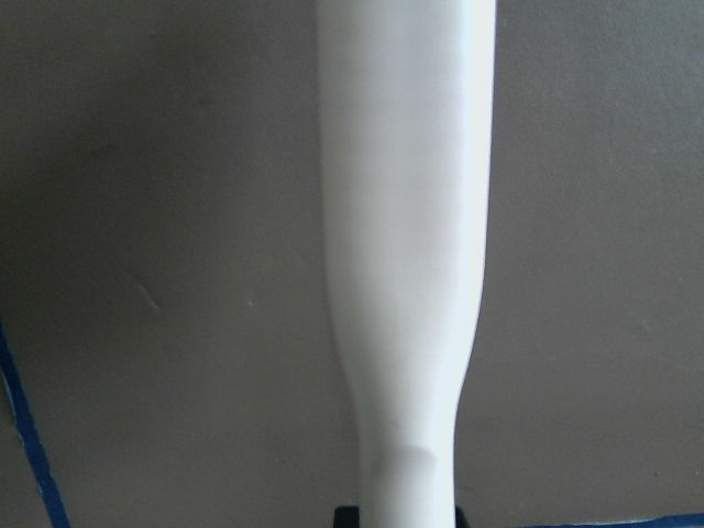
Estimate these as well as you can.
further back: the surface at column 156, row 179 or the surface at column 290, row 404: The surface at column 290, row 404.
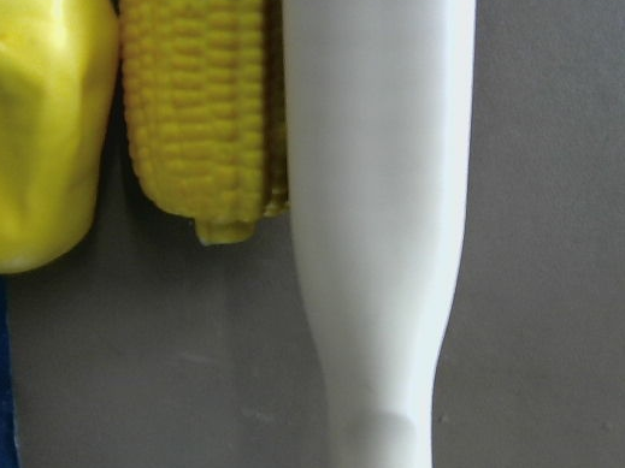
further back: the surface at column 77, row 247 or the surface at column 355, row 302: The surface at column 77, row 247.
